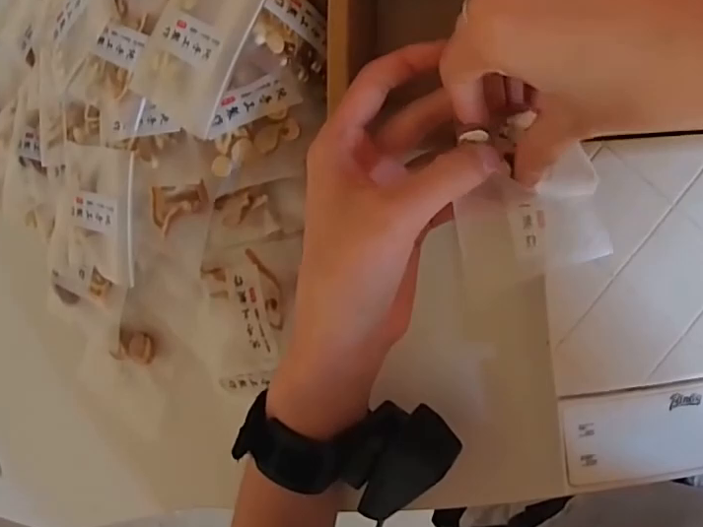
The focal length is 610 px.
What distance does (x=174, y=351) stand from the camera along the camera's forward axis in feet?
1.17

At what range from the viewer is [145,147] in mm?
299

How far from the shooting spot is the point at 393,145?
253 millimetres

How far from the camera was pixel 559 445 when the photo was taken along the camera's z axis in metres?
0.29

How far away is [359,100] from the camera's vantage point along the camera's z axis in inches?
9.63

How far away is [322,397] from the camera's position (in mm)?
240

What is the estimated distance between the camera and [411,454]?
0.27 meters

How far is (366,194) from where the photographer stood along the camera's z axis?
0.722 feet

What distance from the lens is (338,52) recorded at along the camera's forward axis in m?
0.27
